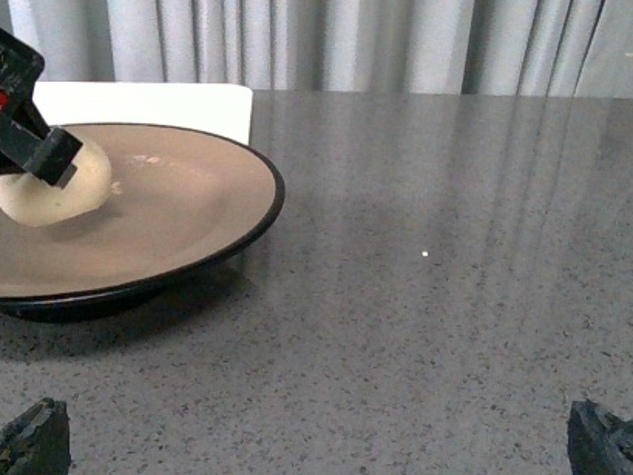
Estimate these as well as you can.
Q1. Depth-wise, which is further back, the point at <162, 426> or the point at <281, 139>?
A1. It's the point at <281, 139>.

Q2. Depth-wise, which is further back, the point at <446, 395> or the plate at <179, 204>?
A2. It's the plate at <179, 204>.

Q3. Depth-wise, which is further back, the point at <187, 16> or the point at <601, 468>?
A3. It's the point at <187, 16>.

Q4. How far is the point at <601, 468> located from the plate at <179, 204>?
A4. Looks like 29.7 cm.

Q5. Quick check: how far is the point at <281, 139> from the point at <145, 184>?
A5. I'd say 20.6 cm.

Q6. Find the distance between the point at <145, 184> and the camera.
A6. Roughly 37.6 cm.

